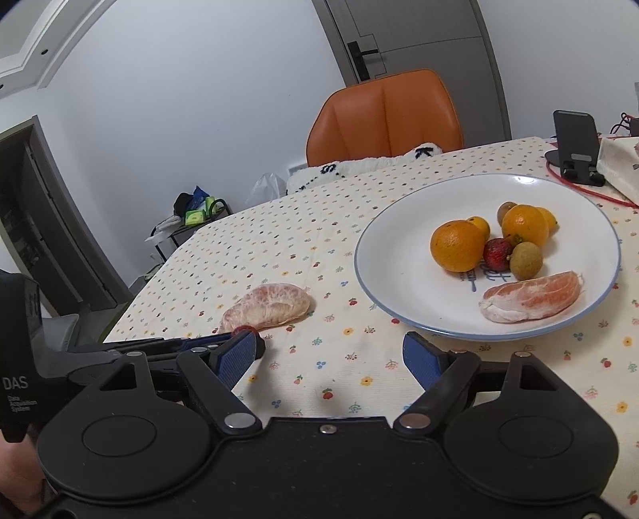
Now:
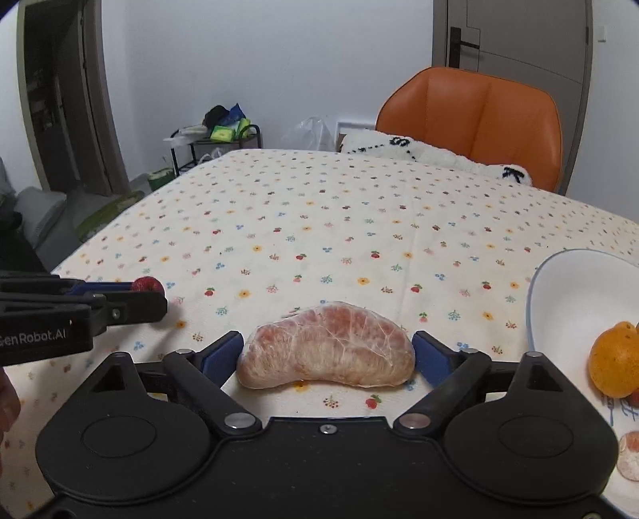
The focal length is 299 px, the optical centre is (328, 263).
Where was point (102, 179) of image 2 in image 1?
[103, 294]
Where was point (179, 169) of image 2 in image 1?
hidden
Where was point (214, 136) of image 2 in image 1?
[188, 222]
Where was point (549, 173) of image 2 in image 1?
[452, 136]
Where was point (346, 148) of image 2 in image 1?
[289, 191]
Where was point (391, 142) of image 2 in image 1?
[322, 171]
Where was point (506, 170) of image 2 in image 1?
[417, 151]
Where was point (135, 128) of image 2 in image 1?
[116, 239]
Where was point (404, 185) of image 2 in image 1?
[317, 204]
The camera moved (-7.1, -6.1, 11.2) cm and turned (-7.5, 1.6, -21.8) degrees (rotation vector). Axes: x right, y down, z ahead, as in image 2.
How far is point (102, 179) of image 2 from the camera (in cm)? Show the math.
In image 1: (103, 294)
Lens distortion: too large to triangulate
Depth by eye ~ 209.8 cm
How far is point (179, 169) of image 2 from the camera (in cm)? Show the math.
In image 1: hidden, so can't triangulate
Depth by eye ~ 188.4 cm
